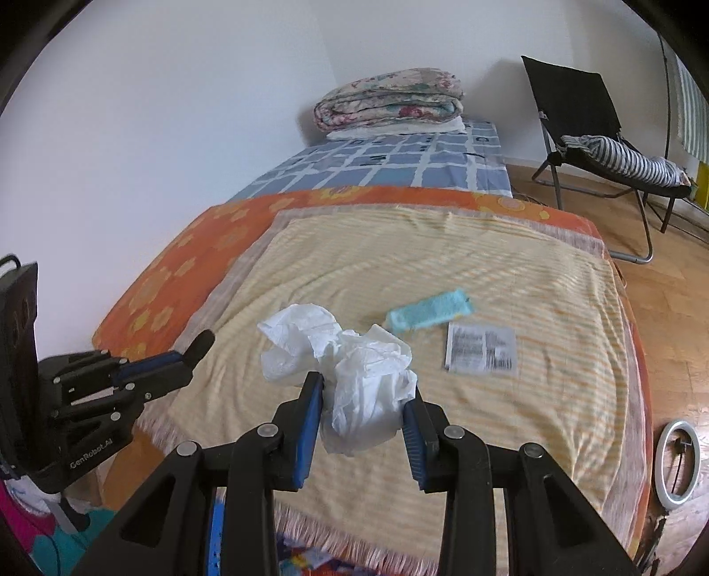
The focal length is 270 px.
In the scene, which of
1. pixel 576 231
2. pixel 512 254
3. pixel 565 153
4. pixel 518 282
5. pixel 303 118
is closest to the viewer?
pixel 518 282

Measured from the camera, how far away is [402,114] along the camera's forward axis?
3.355 feet

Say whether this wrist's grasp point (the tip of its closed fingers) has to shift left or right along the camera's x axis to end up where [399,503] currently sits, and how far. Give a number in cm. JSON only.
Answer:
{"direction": "right", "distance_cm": 3.4}

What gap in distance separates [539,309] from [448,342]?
0.129m

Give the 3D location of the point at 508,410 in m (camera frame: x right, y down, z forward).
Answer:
(0.143, 0.096, 0.216)

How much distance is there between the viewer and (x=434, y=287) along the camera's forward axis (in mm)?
335

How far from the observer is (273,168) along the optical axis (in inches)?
43.95

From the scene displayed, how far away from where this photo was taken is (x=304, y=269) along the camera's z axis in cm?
41.2

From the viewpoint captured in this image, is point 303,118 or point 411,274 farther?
point 303,118

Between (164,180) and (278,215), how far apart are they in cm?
55.3

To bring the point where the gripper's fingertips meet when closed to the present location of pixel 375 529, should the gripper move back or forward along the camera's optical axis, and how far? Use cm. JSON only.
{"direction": "forward", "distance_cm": 4.3}

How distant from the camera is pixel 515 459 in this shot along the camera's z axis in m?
0.062

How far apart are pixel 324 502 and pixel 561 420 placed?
0.234 metres

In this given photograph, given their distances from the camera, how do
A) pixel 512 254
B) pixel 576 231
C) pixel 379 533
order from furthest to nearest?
pixel 576 231
pixel 512 254
pixel 379 533

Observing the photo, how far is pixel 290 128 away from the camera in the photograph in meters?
1.166

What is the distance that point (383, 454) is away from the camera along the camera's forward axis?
0.217 m

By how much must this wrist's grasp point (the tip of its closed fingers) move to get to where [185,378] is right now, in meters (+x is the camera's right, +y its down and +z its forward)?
(-0.119, 0.011, 0.026)

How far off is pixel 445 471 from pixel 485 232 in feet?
1.351

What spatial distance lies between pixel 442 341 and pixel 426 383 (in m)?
0.053

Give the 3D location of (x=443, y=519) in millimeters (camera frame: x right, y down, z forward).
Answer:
(72, 175, 167)

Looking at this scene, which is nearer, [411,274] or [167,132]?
[411,274]

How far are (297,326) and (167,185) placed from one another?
955mm

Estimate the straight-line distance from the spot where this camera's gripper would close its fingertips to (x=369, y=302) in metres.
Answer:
0.214

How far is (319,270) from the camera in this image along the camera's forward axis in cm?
40.1

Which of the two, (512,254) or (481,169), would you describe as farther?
(481,169)

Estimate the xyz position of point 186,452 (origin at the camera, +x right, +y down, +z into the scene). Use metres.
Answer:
(-0.049, 0.041, 0.059)

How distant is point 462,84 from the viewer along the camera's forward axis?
112.1 centimetres
